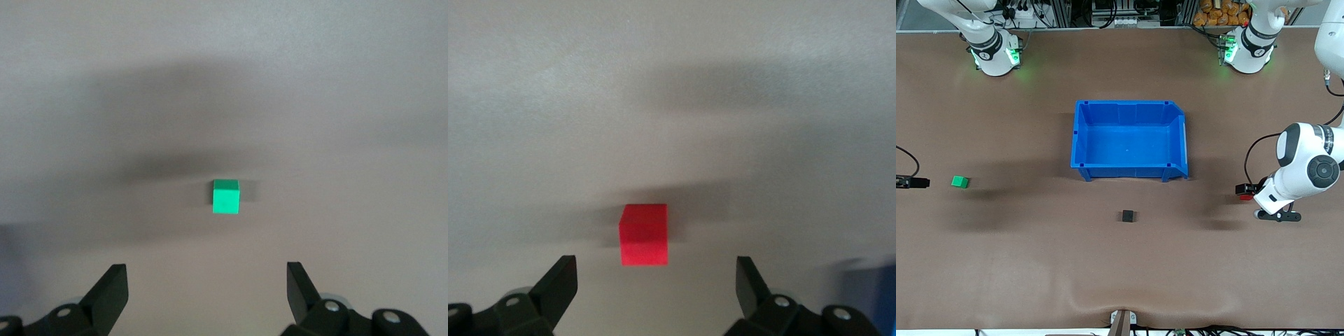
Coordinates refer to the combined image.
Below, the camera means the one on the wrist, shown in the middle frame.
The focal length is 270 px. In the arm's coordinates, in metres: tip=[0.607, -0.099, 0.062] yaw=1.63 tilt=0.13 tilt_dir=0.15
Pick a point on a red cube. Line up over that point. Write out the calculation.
Red cube: at (644, 235)
Where the gripper would land: (658, 251)
Error right in the picture ~ -0.010 m
Error up in the picture ~ 0.013 m
Picture right, in the arm's axes = (cos(yaw), sin(yaw)) = (cos(1.63), sin(1.63)) = (-0.059, 0.998)
Picture up, in the arm's axes = (-sin(yaw), cos(yaw)) = (-0.998, -0.059)
Move = error right * picture right + error up * picture up = -0.010 * (-0.059, 0.998) + 0.013 * (-0.998, -0.059) = (-0.012, -0.011) m
Target = tip + move = (0.607, -0.099) + (-0.012, -0.011) = (0.595, -0.110) m
Length of the move = sqrt((-0.012)**2 + (-0.011)**2) = 0.016 m
Lined up to begin with (within 0.02 m)? 0.016 < 0.02, so yes
